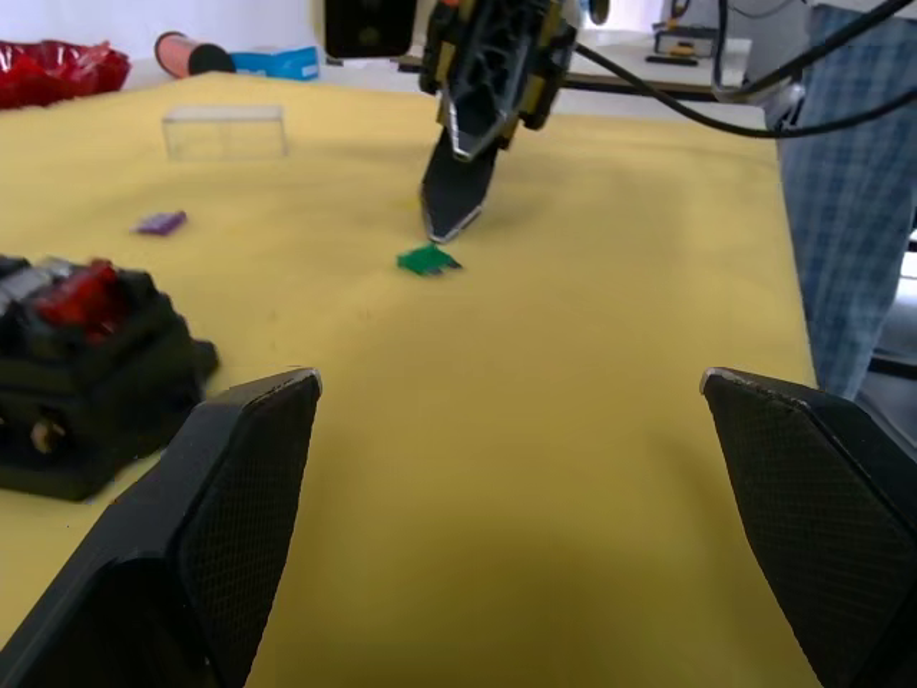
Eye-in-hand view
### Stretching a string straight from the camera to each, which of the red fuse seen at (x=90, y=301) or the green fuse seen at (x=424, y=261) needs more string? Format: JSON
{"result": "the green fuse"}

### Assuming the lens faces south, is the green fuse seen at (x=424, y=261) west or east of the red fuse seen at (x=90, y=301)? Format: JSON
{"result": "west"}

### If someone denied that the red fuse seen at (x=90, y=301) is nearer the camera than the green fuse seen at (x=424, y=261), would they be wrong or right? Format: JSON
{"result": "wrong"}

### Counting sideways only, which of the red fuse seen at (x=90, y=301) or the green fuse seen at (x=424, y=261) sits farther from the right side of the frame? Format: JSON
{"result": "the red fuse"}

